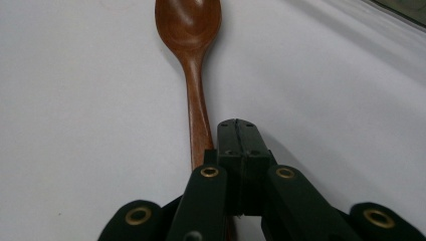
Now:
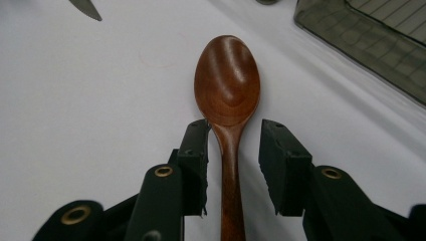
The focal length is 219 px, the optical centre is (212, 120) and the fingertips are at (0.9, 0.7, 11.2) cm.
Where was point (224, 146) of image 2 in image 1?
[188, 68]
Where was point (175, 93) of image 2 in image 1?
[139, 32]
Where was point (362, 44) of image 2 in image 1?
out of view
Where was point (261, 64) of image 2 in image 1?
out of view
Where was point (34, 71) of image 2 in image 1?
out of view
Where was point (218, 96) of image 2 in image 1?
[182, 28]
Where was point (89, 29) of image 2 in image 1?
out of view
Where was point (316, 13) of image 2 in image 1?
out of view
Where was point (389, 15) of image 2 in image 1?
out of view
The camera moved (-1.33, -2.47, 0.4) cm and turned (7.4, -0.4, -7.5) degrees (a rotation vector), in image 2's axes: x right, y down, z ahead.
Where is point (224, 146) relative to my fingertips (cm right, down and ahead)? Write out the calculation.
In image 1: (188, 68)
Lens distortion: small
With the camera's turn undone = (188, 68) rotated by (-7.4, 0.4, 7.5) degrees = (195, 95)
Parallax in y = 95 - 146 = -51 px
Pixels from centre = 95 - 120 = -25 px
Depth = (focal length × move down - pixels from centre × move ahead) / parallax = (219 × (-2.47) - (-25) × 0.4) / (-51) = (-540.93 - (-10)) / (-51) = -530.93 / (-51) = 10.4 cm
Right of the camera = (x - centre x) × depth / focal length = (224 - 212) × 10.4 / 219 = 0.6 cm
Down from the camera = (y - centre y) × depth / focal length = (146 - 120) × 10.4 / 219 = 1.2 cm
From the fingertips = (right, down, depth) - fingertips = (0.6, 1.2, 10.4) - (0.9, 0.7, 11.2) = (-0.3, 0.5, -0.8) cm
Between the fingers? yes
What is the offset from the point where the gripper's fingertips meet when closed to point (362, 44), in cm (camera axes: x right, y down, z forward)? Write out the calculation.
In image 1: out of view, so can't triangulate
Depth by eye ≈ 14.0 cm
Right of the camera = (x - centre x) × depth / focal length = (362 - 212) × 14.0 / 219 = 9.6 cm
Down from the camera = (y - centre y) × depth / focal length = (44 - 120) × 14.0 / 219 = -4.9 cm
From the fingertips = (right, down, depth) - fingertips = (9.6, -4.9, 14.0) - (0.9, 0.7, 11.2) = (8.7, -5.6, 2.8) cm
Between the fingers? no
